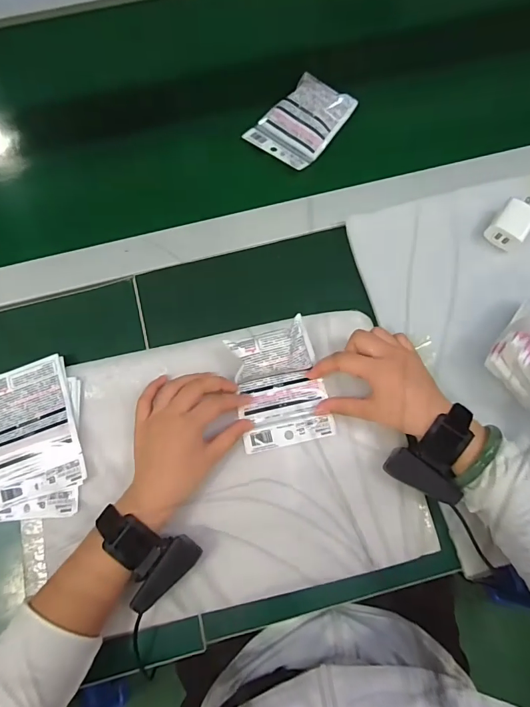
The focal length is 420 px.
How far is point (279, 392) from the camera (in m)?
0.414
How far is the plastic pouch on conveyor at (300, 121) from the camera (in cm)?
55.4
